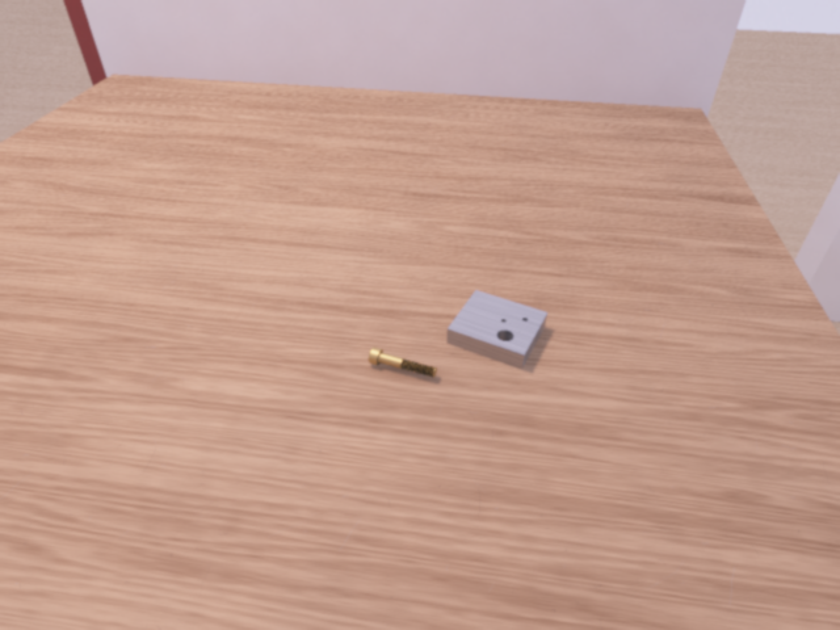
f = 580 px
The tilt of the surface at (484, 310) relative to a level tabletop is 0°.
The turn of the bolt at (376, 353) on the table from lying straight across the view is 20°.
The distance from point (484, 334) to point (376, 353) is 0.082 m.
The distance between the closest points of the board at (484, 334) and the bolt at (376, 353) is 0.034 m.
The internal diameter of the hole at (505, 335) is 0.013 m.
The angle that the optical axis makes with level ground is 40°.
